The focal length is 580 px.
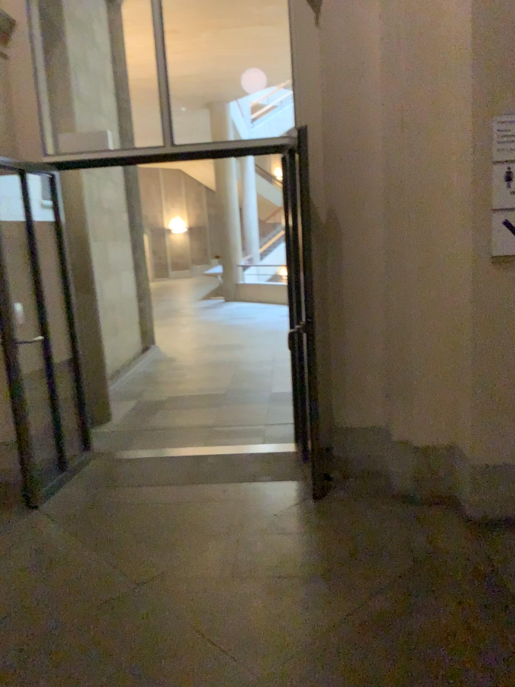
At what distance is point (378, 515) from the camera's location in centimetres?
314

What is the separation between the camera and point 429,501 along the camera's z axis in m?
3.23

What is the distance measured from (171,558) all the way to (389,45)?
2.87 meters

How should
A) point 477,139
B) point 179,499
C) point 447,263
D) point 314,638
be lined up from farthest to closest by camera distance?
point 179,499 > point 447,263 > point 477,139 > point 314,638

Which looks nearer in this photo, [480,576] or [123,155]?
[480,576]

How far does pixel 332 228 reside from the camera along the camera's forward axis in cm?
351

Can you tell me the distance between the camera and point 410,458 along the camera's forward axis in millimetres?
3410

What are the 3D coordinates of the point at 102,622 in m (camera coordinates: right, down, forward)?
(-0.66, 1.18, 2.42)

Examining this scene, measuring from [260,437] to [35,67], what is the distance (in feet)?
10.2

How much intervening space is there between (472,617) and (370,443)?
4.71 feet

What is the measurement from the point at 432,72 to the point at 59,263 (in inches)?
108

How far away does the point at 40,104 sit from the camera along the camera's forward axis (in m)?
4.02

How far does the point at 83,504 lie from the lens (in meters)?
3.52

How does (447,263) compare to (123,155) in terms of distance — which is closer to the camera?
(447,263)

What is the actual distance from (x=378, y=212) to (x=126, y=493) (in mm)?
2306

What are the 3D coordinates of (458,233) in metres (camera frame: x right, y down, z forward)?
(1.00, -0.54, 2.86)

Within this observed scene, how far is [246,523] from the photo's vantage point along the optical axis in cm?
317

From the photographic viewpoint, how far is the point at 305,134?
3.14 meters

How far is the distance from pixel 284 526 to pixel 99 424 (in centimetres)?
238

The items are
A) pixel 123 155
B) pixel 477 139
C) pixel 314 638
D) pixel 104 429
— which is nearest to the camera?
pixel 314 638

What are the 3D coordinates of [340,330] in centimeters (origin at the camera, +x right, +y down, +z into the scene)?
(50, -7, 354)

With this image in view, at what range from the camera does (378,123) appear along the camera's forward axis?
3143 mm
